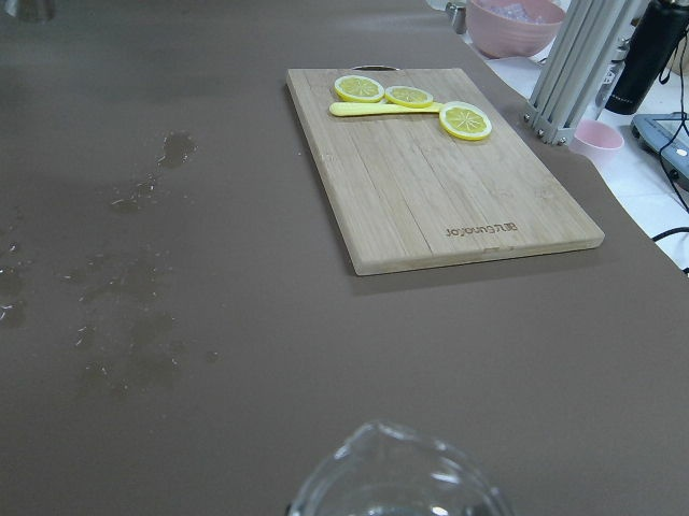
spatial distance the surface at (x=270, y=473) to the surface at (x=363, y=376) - 9 centimetres
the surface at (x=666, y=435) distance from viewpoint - 34 centimetres
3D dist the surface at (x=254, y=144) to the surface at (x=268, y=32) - 29 centimetres
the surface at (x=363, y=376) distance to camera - 34 centimetres
